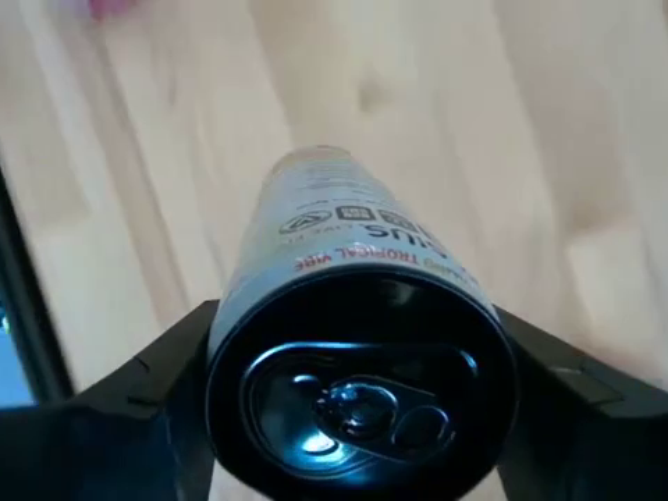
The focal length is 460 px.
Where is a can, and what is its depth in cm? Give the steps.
Position in the image: (359, 408)
Edge pixels: (215, 321), (500, 323)
Apparent span = sqrt((500 - 215)^2 + (323 - 321)^2) = 285 px
Physical span: about 4.8 cm
Depth = focal length * physical span / apparent span = 460 * 4.8 / 285 = 7.7 cm
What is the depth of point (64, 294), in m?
0.302
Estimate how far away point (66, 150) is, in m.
0.296
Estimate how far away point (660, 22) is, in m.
0.268
